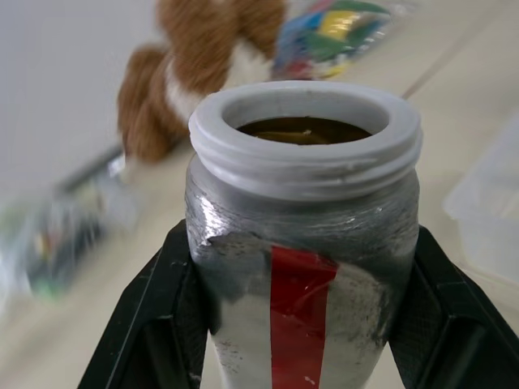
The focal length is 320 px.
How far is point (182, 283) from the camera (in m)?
0.06
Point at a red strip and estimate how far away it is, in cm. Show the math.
Pixel: (302, 323)
Edge pixels: (270, 317), (325, 318)
Size in the image = sqrt((325 - 270)**2 + (318 - 317)**2) = 55 px
True size ~ 1.1 cm
Depth = focal length * true size / size in the image = 320 * 1.1 / 55 = 6.4 cm
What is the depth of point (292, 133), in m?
0.07
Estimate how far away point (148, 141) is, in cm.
39.5
